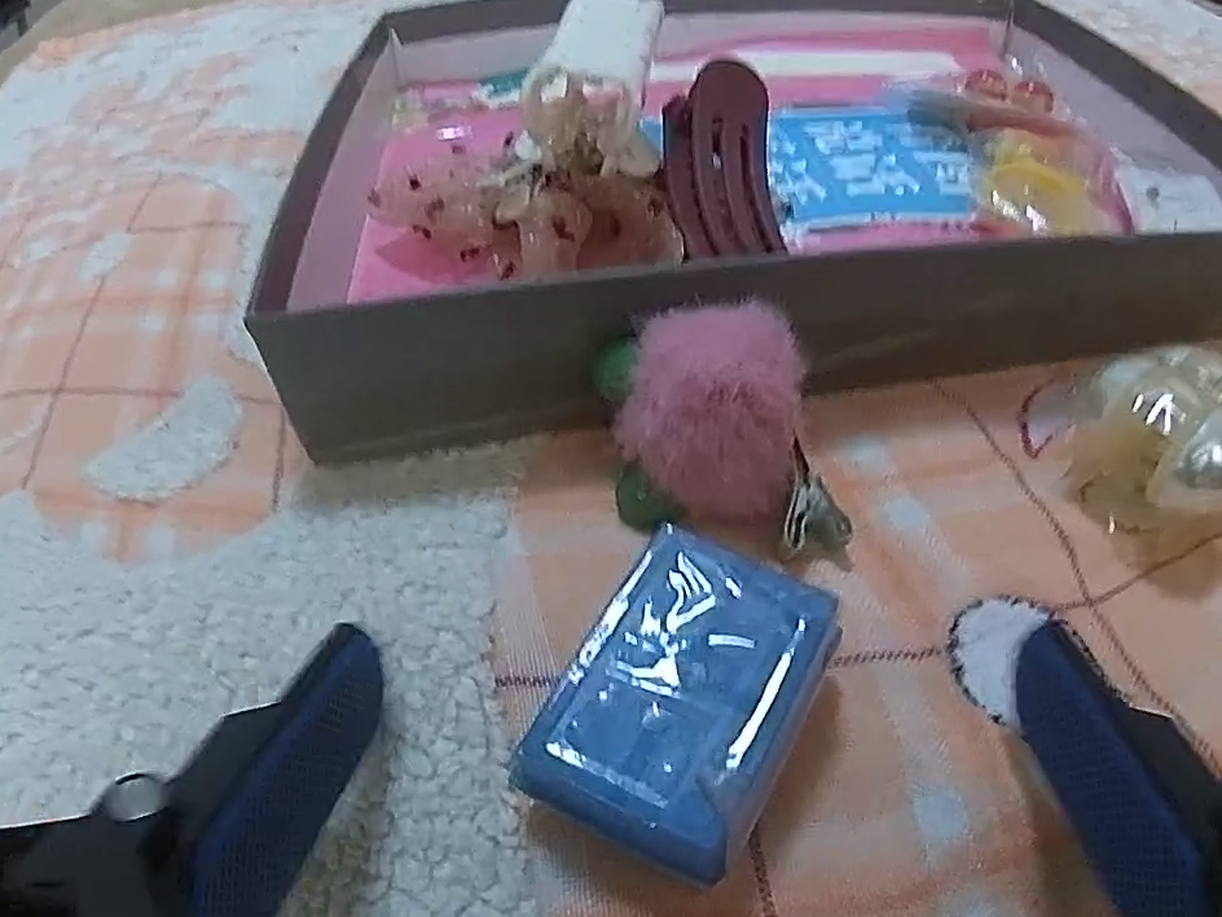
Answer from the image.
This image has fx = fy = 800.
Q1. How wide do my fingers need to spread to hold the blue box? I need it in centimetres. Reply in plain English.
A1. Something like 3.1 centimetres.

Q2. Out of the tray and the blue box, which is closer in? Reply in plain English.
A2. I'd say the blue box.

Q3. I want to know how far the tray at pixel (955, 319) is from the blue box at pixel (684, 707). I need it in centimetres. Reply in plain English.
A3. I'd say 11.0 centimetres.

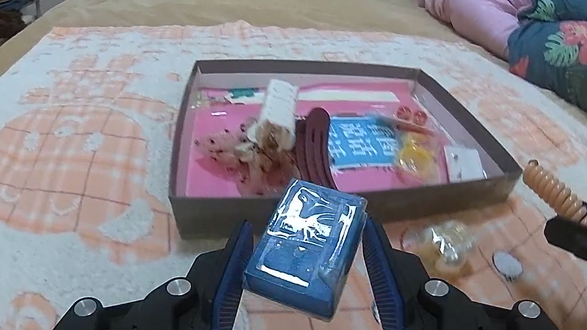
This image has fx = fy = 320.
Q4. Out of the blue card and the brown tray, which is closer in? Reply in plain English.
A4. I'd say the brown tray.

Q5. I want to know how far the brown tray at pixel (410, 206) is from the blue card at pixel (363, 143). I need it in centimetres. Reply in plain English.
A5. I'd say 10.0 centimetres.

